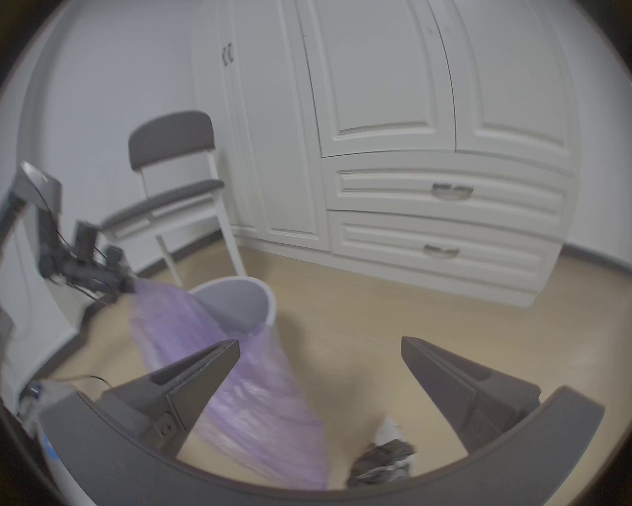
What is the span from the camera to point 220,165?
0.848 m

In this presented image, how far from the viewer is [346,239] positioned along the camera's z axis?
0.651m

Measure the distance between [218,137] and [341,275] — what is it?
36.52 inches

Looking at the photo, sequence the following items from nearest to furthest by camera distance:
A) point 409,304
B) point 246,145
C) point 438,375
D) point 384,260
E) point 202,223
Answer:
point 438,375, point 409,304, point 384,260, point 246,145, point 202,223

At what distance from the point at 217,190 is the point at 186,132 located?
457 millimetres

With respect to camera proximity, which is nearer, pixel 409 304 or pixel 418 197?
pixel 418 197

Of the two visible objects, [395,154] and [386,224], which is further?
[386,224]

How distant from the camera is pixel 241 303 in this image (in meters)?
0.366

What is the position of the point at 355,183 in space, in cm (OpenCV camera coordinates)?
(12.4, -21.7, 52.7)

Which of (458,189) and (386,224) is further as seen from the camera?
(386,224)

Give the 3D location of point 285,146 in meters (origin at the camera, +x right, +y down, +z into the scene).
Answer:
(-0.113, -0.396, 0.593)

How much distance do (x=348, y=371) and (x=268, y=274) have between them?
0.544 metres

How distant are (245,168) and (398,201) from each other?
0.687 m

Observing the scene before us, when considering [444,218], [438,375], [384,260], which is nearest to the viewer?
[438,375]

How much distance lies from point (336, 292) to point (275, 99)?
744 mm

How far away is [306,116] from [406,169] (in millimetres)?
361

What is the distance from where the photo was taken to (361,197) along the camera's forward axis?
0.537 meters

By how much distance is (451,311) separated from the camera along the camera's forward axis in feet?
1.486

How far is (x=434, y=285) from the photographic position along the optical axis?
53.9 centimetres

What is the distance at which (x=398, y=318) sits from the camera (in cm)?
47.9

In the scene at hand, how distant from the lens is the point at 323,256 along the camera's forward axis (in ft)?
2.509

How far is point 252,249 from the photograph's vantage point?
1.058 metres

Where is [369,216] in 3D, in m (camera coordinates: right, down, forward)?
(0.175, -0.118, 0.557)
